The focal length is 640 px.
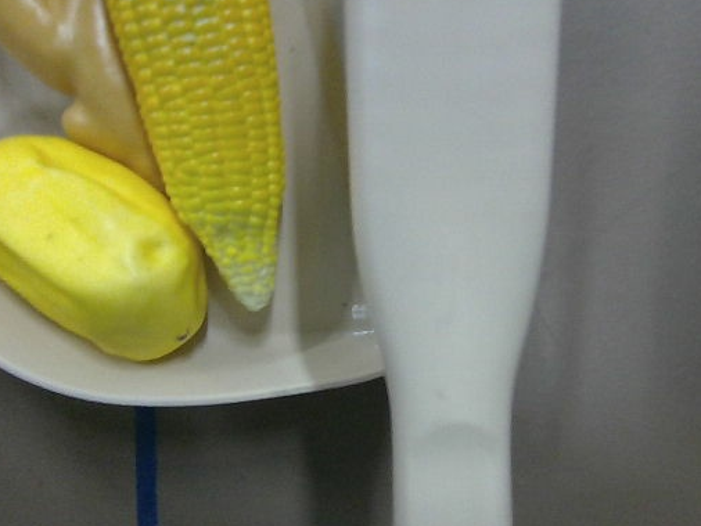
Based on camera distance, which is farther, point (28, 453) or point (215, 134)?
point (28, 453)

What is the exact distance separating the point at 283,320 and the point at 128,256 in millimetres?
68

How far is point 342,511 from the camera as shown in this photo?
27.6cm

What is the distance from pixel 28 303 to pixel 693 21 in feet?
0.868

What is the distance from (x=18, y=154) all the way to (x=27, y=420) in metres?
0.135

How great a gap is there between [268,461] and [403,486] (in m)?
0.172

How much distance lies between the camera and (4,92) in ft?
0.872

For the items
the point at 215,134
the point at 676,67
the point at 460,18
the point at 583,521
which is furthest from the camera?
the point at 583,521

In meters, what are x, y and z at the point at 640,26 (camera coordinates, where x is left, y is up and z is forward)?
(-0.109, 0.089, 0.237)

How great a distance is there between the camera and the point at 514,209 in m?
0.116

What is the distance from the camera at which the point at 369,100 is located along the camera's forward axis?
0.380 ft

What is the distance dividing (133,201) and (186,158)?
2.4 centimetres

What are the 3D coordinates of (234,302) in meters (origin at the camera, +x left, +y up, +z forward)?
(0.045, -0.016, 0.255)

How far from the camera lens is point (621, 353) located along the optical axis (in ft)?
0.823

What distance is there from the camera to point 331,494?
27.6 cm

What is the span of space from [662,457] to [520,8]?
0.691 feet

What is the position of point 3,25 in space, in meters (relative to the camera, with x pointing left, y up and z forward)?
(0.117, 0.080, 0.226)

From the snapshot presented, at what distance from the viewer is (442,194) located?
11.6 centimetres

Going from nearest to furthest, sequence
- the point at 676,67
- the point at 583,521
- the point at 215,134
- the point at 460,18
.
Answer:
the point at 460,18 → the point at 215,134 → the point at 676,67 → the point at 583,521

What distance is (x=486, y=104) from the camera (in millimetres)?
115

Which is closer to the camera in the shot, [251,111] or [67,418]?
[251,111]

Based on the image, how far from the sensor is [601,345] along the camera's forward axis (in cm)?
25.2

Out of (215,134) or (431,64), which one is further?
(215,134)
